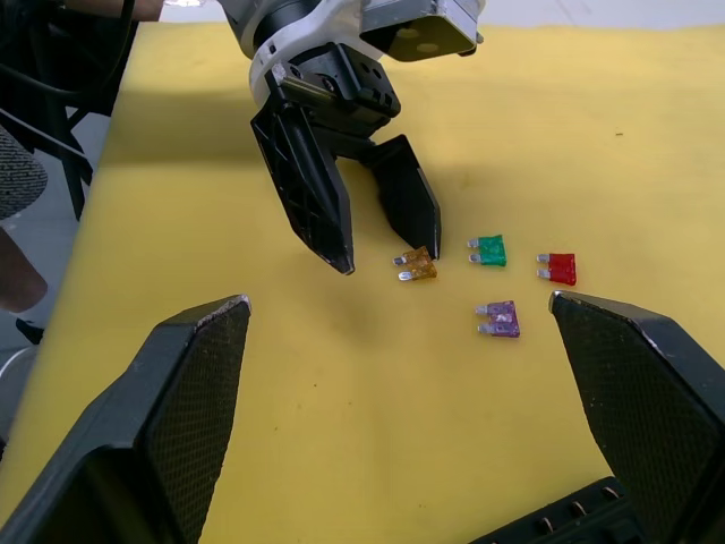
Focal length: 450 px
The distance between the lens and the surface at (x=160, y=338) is 0.072 metres.
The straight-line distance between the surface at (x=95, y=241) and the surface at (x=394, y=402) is 0.177 metres.
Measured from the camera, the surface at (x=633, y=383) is 0.074 metres away.
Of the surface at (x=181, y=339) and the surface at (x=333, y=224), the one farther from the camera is the surface at (x=333, y=224).
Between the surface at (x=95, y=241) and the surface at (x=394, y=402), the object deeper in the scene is the surface at (x=95, y=241).
